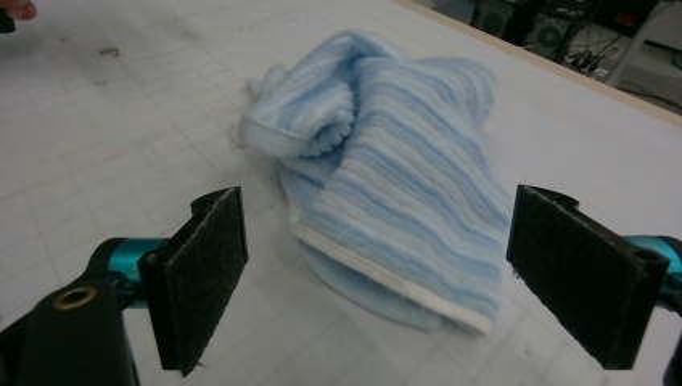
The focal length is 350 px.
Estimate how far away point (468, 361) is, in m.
0.156
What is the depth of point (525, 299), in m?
0.179
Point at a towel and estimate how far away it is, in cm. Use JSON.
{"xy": [365, 118], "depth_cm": 17.1}
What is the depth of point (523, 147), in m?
0.265
